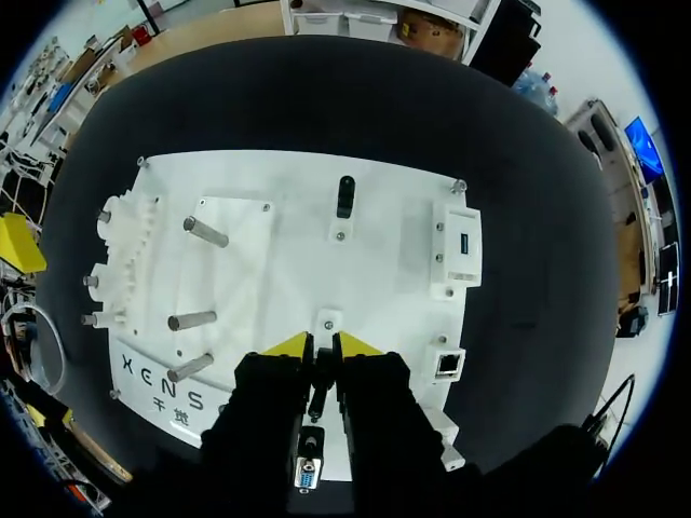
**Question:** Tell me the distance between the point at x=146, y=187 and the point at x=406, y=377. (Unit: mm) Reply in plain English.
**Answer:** roughly 230 millimeters

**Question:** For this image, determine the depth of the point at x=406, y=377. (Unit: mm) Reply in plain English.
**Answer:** The camera is 69 millimeters from the point at x=406, y=377.

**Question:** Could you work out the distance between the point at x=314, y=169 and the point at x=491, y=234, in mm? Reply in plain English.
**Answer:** I'd say 144 millimeters.

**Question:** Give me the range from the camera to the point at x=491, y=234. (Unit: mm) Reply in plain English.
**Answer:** I'd estimate 149 millimeters.

